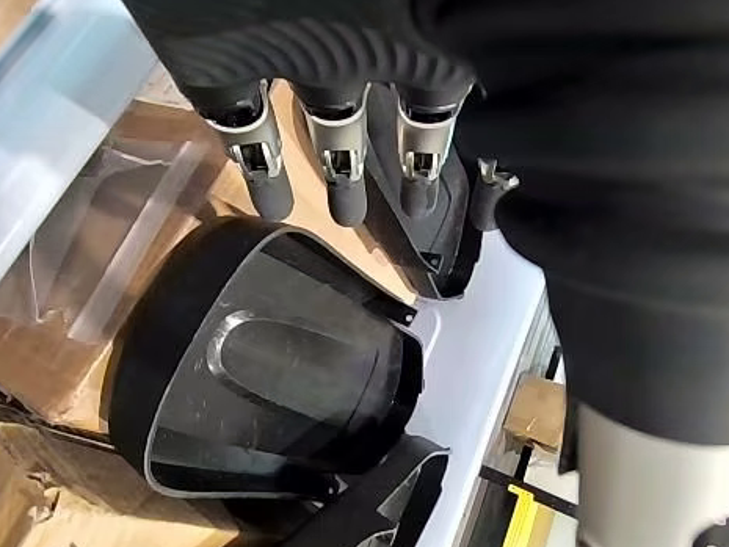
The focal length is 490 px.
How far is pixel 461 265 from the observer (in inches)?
17.77

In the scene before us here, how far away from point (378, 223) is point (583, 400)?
273 millimetres

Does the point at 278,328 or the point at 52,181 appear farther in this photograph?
the point at 278,328

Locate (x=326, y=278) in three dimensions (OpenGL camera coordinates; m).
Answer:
(-0.022, -0.003, -0.290)

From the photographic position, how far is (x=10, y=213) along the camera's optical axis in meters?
0.130

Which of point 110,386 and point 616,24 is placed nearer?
point 616,24

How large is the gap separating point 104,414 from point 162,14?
7.41 inches

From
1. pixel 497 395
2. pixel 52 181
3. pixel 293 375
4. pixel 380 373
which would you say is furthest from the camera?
pixel 497 395

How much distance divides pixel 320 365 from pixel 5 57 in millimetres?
236

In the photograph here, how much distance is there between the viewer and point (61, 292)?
238mm

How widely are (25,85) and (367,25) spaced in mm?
110

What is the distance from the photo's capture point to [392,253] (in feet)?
1.162

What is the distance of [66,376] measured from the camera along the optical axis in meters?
0.215

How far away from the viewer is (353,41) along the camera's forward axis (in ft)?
0.260

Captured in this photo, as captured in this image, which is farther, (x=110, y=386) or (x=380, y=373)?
(x=380, y=373)

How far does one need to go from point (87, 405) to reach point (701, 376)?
0.755 ft

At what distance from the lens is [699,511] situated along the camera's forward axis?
0.060 m

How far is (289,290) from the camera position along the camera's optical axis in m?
0.275

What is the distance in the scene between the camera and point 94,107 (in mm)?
145

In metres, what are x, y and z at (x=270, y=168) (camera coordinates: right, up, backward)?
(-0.029, 0.033, -0.158)

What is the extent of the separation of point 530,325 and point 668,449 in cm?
43.1

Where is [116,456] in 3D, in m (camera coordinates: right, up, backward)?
(-0.116, -0.086, -0.227)

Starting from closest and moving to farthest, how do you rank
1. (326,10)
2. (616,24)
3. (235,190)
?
1. (616,24)
2. (326,10)
3. (235,190)
